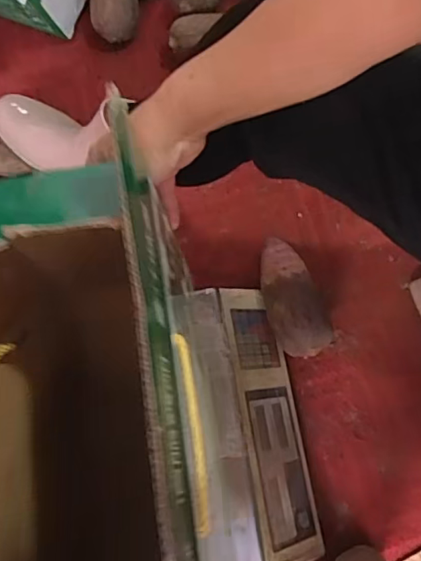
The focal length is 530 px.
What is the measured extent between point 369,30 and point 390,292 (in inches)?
19.01

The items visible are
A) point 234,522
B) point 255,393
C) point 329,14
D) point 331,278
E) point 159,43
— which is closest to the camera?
point 329,14

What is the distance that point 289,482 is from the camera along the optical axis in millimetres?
655

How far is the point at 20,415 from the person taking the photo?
408 mm

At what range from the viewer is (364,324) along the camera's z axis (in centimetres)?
72.0

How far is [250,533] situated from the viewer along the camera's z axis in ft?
1.905

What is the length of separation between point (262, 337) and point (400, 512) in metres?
0.279

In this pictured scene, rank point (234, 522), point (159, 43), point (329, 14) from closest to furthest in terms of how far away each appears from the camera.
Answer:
point (329, 14) < point (234, 522) < point (159, 43)

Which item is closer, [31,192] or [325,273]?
[31,192]

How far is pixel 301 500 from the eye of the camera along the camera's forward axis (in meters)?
0.654

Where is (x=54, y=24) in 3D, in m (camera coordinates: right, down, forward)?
(-0.251, -0.414, 0.855)

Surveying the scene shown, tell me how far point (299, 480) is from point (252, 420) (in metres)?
0.102

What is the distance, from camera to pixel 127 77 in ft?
2.772

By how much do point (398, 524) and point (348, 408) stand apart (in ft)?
0.493

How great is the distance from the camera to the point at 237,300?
0.686 meters

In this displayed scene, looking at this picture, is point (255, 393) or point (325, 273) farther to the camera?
point (325, 273)

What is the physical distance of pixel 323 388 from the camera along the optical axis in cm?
70.5

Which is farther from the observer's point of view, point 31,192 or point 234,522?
point 234,522

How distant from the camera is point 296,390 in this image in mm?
708

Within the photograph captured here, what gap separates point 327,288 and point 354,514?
11.59 inches

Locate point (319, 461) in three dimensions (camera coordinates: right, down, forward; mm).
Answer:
(143, 234, 688)

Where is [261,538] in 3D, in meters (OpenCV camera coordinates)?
(0.058, 0.286, 0.594)

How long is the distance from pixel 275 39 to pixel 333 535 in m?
0.594
